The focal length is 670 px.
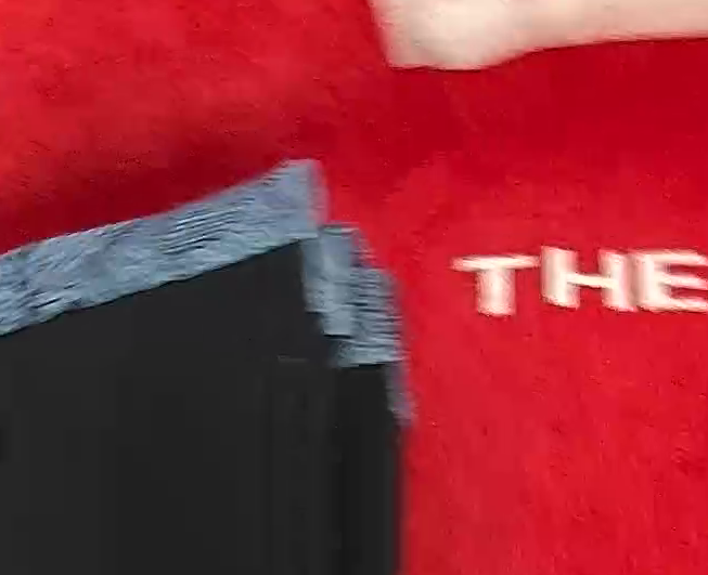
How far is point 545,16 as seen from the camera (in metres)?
0.207

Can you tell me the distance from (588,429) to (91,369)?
0.161 metres

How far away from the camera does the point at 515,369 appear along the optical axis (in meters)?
0.226

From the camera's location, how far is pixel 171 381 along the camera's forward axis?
0.186m

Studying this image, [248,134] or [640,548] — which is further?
[248,134]

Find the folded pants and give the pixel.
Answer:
(91,541)

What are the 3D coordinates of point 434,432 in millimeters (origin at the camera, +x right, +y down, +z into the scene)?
(27, 48, 221)

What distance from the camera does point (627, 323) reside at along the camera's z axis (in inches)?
8.85

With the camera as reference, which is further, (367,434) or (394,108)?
(394,108)

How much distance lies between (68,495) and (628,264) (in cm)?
20.8

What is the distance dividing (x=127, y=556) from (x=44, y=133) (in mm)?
183

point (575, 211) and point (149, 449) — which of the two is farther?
point (575, 211)

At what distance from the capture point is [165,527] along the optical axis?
0.543 ft

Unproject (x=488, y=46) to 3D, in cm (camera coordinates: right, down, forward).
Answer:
(4.7, -8.6, 22.0)

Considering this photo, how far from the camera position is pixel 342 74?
0.772ft

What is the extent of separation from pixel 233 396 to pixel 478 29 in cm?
14.6

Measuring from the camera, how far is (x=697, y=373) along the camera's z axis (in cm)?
20.8

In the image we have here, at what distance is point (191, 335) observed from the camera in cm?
19.2
